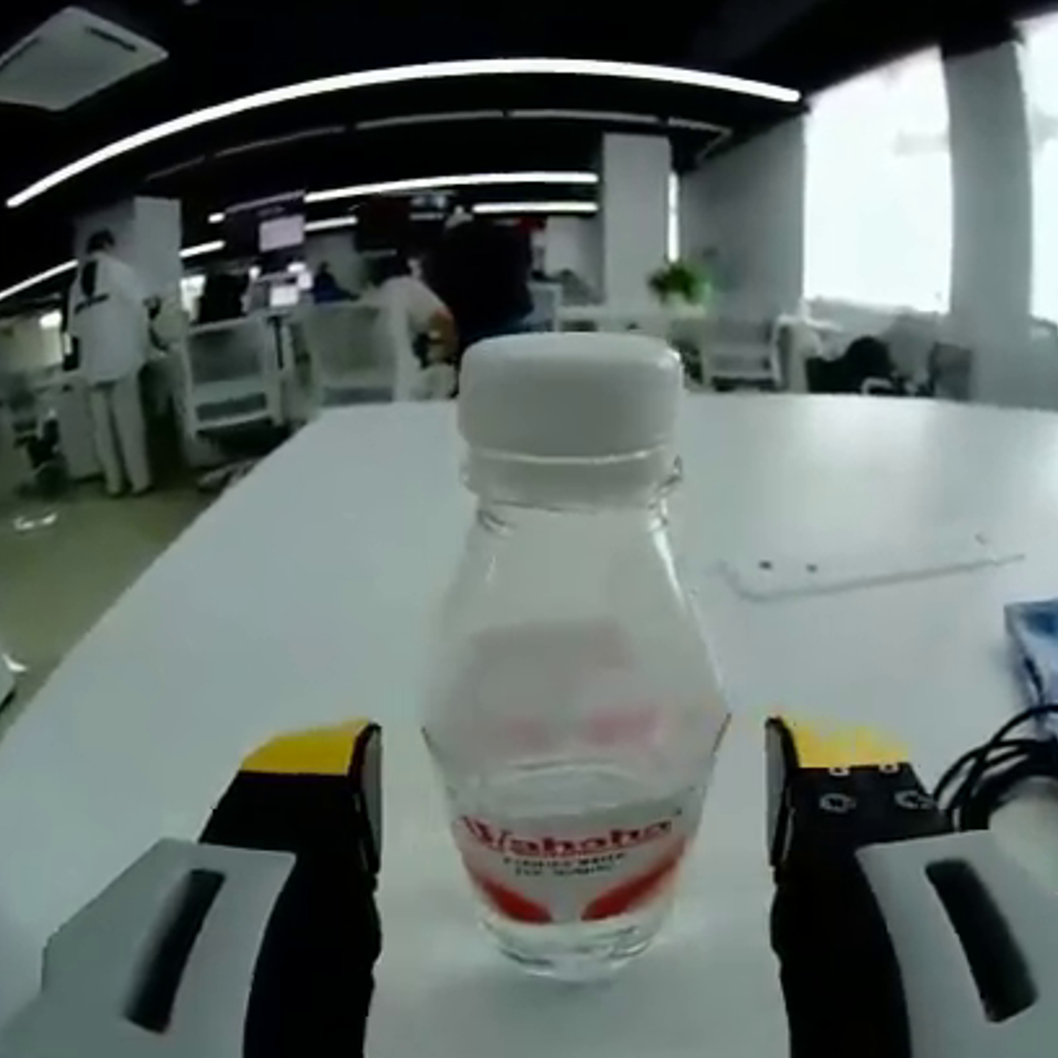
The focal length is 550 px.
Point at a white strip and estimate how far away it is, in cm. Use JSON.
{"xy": [483, 63], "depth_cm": 289.9}
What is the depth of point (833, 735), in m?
0.088
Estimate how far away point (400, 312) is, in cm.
224.8
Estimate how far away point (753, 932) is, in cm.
13.1
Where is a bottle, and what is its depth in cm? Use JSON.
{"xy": [574, 711], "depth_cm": 7.7}
